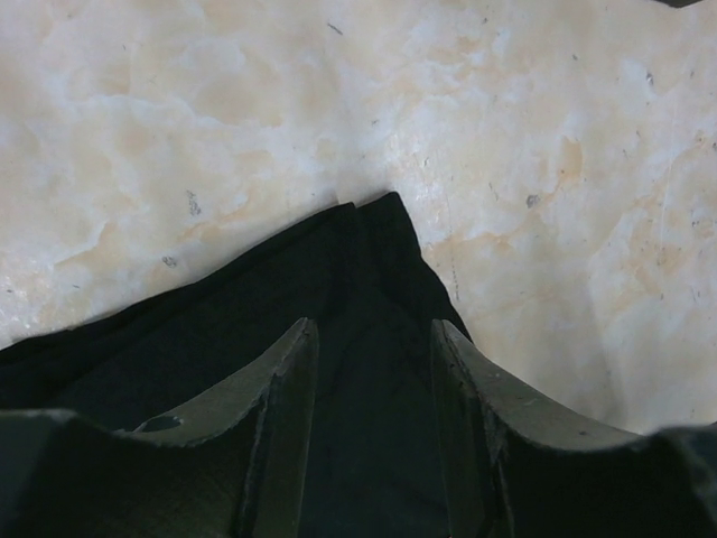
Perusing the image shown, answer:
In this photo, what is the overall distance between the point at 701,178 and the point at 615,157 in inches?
2.27

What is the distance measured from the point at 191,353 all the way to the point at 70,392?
0.157 feet

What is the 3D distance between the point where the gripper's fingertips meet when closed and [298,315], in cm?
6.9

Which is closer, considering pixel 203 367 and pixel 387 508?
pixel 203 367

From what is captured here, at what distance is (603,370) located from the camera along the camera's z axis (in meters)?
0.263

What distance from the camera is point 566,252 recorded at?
0.242 metres

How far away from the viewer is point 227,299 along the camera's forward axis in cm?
20.3

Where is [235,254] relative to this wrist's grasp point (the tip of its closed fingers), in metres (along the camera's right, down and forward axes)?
(-0.056, -0.025, 0.056)

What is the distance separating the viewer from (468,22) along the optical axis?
0.679 ft

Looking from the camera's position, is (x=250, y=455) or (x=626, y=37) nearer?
(x=250, y=455)

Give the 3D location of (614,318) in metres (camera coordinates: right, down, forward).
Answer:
(0.139, 0.027, 0.257)

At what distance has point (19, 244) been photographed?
187mm

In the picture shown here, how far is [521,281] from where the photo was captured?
0.786 feet

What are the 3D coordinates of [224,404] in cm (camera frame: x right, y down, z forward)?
(-2.3, 2.4, 8.5)

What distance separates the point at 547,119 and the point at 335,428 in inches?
6.88

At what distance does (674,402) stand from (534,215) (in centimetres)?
15.5

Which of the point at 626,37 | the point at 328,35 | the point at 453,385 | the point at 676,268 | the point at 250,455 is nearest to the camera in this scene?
the point at 250,455

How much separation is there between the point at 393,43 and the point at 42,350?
0.189 m

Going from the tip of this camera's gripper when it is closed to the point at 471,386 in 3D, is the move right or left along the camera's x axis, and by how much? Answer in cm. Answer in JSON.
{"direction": "right", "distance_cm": 1.7}

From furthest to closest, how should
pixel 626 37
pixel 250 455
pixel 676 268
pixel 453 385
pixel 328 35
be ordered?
pixel 676 268
pixel 626 37
pixel 328 35
pixel 453 385
pixel 250 455

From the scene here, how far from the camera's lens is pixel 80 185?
18.7 centimetres

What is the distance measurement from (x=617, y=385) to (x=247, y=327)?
0.679 feet

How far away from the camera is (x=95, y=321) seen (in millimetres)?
198

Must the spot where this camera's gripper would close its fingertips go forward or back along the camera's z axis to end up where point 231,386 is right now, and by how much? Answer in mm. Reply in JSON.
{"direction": "back", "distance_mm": 54}

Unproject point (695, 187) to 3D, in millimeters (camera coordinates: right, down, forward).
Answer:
(180, -43, 251)

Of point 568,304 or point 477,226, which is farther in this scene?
point 568,304

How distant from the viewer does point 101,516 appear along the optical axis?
0.041 m
